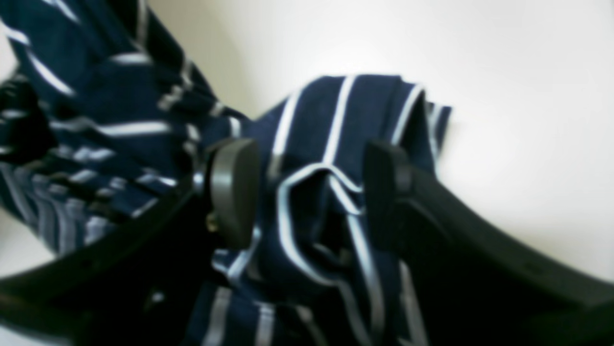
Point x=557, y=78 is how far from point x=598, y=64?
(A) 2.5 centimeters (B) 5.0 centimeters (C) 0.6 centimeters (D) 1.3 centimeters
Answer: A
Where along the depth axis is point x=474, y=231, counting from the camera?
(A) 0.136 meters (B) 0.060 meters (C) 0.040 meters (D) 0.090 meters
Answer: B
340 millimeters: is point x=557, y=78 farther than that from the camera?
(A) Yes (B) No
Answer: B
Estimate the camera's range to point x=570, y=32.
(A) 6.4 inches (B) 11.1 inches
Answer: A
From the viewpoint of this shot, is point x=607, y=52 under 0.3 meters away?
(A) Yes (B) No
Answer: A
